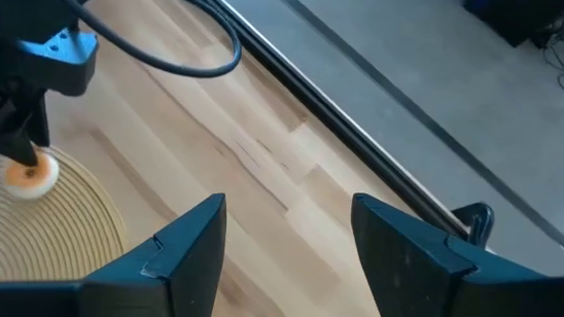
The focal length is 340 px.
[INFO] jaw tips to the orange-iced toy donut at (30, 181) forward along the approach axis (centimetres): 20.1
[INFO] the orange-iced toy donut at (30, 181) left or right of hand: left
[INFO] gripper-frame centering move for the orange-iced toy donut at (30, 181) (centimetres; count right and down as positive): -24.3, 8.4
